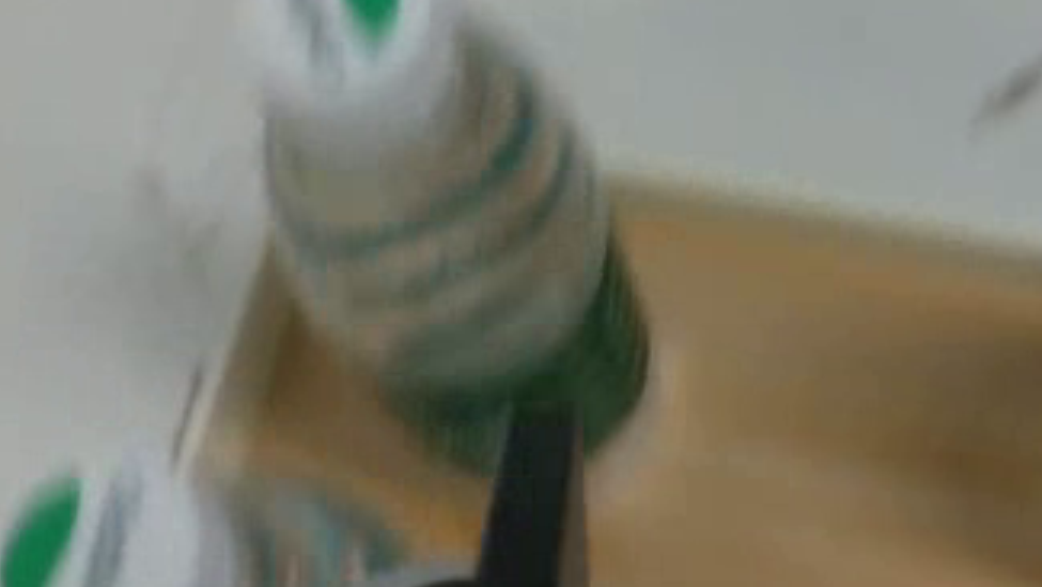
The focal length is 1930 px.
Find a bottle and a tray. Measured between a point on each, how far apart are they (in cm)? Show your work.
Bottle: at (447, 251), depth ≈ 32.5 cm
Tray: at (848, 492), depth ≈ 44.6 cm
Difference across the image ≈ 9.6 cm
Depth difference = 44.6 − 32.5 = 12.1 cm
Straight-line distance = √(difference across the image² + depth difference²) = √(9.6² + 12.1²) = 15.4 cm
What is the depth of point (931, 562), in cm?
43.7
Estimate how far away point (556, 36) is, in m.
0.51
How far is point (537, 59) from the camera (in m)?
0.51
